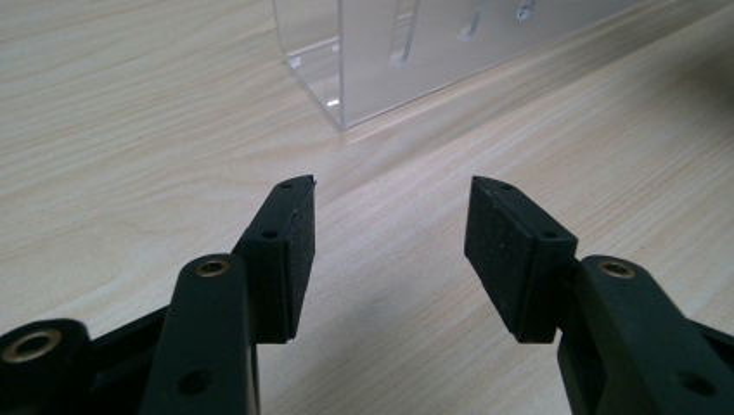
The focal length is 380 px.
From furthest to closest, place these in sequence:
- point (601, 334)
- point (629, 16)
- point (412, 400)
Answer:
point (629, 16) > point (412, 400) > point (601, 334)

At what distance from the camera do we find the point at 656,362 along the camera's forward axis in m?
0.050

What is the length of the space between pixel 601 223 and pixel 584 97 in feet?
0.270

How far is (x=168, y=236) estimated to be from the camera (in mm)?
147

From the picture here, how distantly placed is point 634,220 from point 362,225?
11.7 centimetres

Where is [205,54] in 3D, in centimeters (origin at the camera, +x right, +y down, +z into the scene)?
(-9.1, -8.6, 20.9)

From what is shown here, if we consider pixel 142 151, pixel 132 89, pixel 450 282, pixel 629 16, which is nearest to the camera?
pixel 450 282

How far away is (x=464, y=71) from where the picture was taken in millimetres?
200

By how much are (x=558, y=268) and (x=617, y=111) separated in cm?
16.7

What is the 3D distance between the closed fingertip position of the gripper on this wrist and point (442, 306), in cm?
4.6

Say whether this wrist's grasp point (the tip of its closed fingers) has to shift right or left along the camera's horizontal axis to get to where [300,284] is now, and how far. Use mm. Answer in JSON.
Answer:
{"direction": "left", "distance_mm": 25}

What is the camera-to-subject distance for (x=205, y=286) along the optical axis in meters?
0.066

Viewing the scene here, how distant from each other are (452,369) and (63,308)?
0.136 metres

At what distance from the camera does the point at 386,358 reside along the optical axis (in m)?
0.126

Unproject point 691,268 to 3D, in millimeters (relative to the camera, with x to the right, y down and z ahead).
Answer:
(130, 24, 149)

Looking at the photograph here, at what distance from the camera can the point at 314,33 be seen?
0.211 metres

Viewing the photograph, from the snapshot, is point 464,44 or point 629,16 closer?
point 464,44

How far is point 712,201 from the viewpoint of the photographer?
168mm

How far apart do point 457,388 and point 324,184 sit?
0.309 ft

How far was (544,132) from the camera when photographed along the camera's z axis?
0.187m

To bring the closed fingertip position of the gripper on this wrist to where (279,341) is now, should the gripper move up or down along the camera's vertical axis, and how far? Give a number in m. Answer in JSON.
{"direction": "down", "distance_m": 0.027}

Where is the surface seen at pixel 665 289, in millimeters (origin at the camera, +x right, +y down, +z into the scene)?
(115, 32, 144)

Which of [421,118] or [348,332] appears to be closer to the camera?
[348,332]

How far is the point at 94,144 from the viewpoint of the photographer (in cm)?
17.0

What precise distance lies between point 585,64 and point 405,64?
4.86 inches

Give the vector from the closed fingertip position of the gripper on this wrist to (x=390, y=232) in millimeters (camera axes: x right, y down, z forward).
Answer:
(0, 8, 41)

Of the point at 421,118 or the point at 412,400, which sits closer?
the point at 412,400
